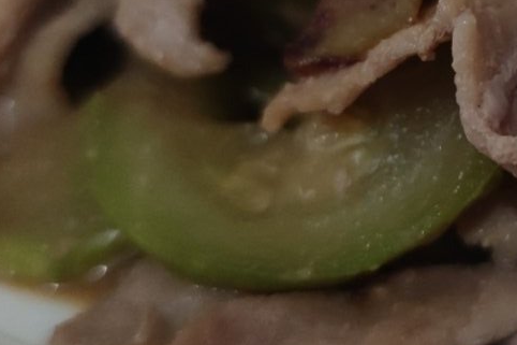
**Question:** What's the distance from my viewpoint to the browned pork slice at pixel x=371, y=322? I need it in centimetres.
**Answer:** About 17.9 centimetres.

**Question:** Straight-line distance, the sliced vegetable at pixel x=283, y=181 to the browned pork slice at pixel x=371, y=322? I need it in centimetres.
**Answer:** About 2.1 centimetres.

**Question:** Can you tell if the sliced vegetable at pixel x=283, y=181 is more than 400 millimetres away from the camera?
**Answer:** No.

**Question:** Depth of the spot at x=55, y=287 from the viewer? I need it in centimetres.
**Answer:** About 19.7 centimetres.

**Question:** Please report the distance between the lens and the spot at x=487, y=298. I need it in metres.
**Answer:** About 0.183 metres.

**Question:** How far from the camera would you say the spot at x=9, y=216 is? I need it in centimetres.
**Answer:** About 20.1 centimetres.

